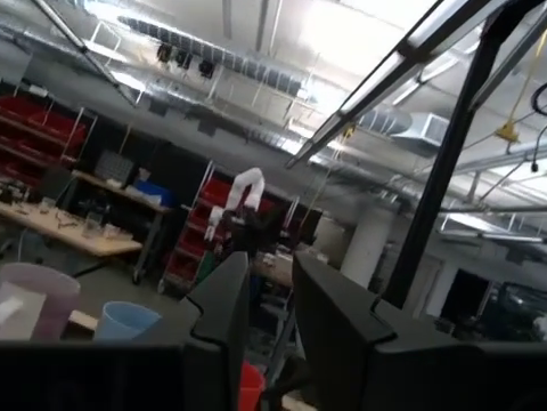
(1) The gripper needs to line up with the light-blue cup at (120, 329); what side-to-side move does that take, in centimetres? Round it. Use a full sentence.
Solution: The left/right displacement of the light-blue cup at (120, 329) relative to the tool tip is 14 cm left.
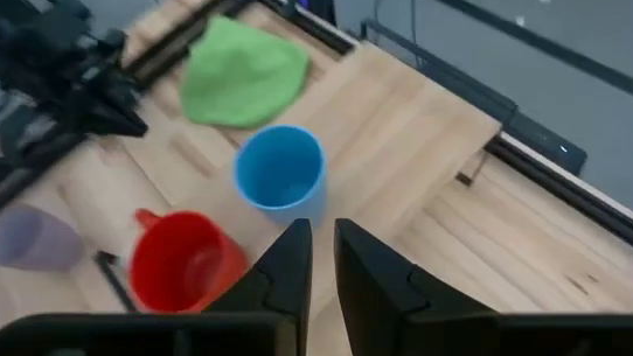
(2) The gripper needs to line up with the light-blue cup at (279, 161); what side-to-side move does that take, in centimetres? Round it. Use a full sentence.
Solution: The left/right displacement of the light-blue cup at (279, 161) relative to the tool tip is 2 cm left.
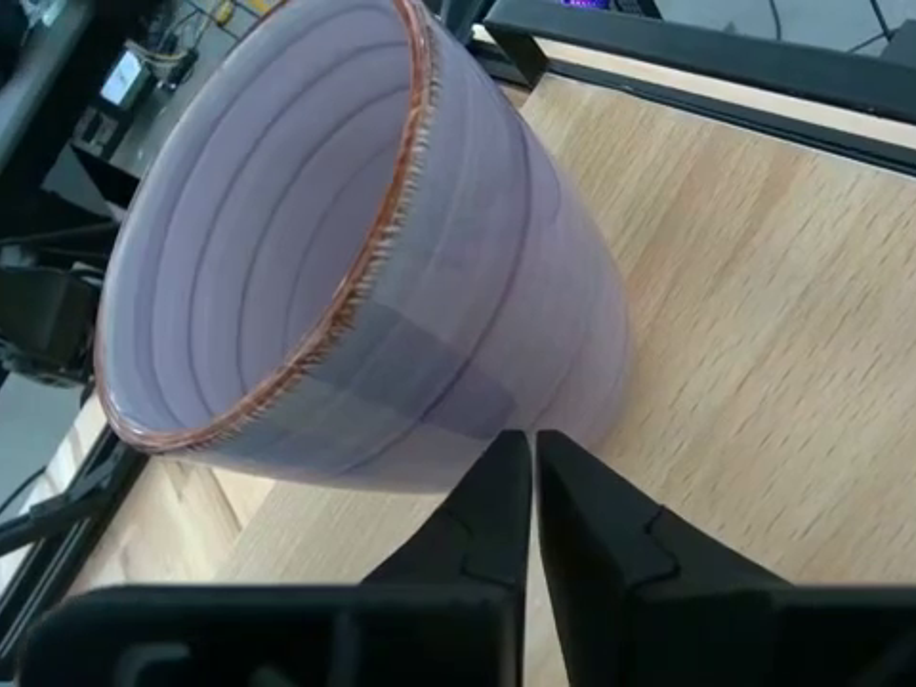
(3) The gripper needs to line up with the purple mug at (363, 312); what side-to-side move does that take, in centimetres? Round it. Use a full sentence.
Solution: The left/right displacement of the purple mug at (363, 312) relative to the tool tip is 3 cm left.
